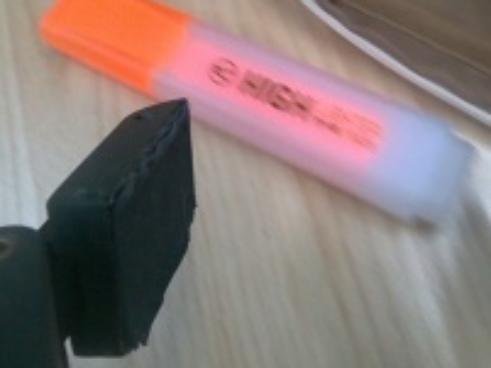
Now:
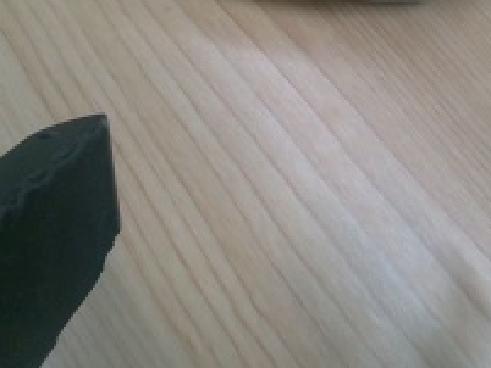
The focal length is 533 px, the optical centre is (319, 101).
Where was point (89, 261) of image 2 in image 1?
on the gripper
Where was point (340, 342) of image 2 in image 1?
out of view
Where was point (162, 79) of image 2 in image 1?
out of view
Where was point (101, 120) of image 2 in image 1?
on the gripper
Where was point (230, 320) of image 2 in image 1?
out of view
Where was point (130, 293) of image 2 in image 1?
out of view
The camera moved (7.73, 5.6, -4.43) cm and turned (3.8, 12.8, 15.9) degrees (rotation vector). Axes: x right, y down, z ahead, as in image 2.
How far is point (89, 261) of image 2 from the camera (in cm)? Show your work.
In image 1: it moves with the camera, so can't triangulate
Depth by eye ~ 8.1 cm
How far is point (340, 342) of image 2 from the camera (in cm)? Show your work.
In image 1: out of view, so can't triangulate
Depth by eye ~ 13.3 cm
